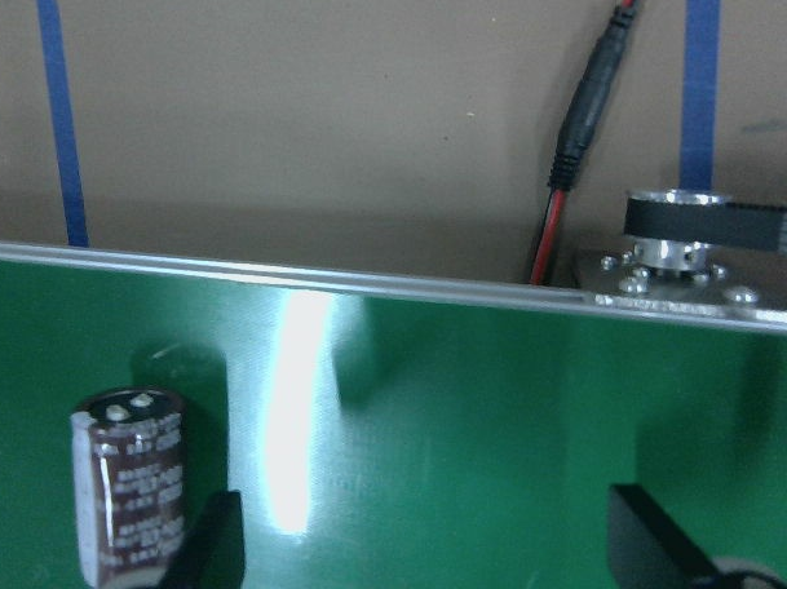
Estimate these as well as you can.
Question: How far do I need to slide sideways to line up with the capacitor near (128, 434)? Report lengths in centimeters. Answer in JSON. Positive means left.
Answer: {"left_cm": 7.9}

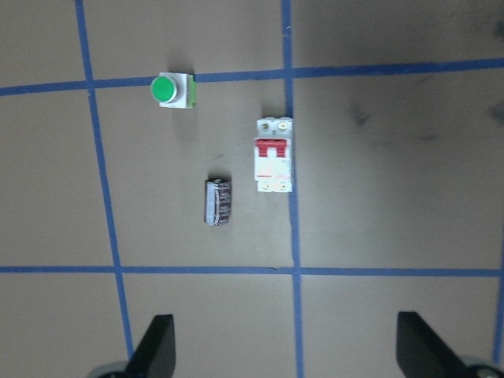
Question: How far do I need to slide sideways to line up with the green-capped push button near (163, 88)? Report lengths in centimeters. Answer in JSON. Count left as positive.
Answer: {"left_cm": 10.3}

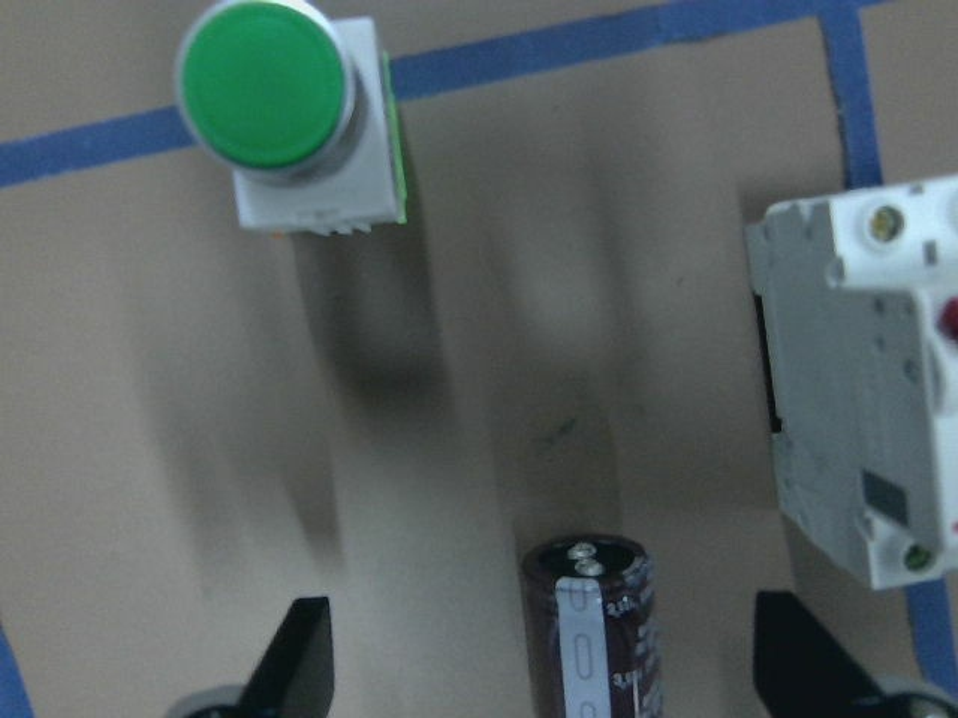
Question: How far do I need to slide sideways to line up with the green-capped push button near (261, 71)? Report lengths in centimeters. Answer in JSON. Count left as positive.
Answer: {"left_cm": 4.6}

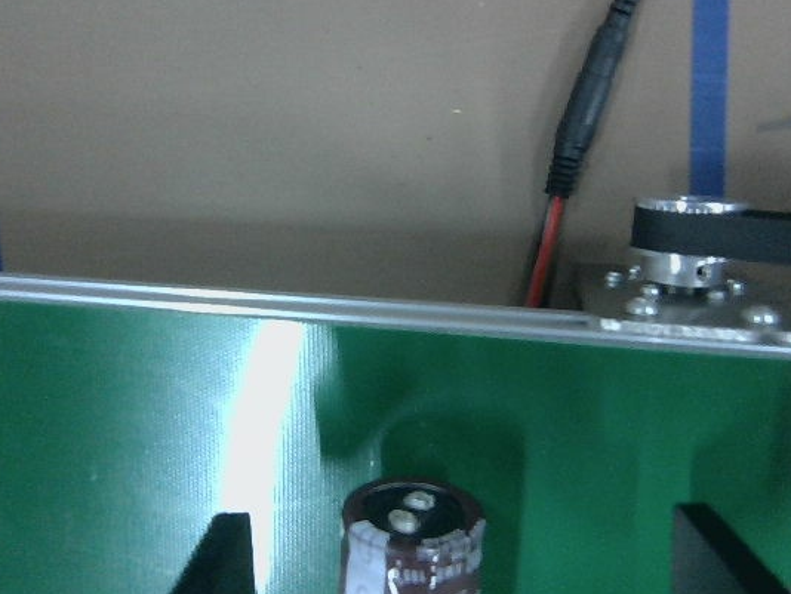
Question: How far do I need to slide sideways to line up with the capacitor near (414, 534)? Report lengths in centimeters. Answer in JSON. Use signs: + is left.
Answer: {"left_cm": 1.0}

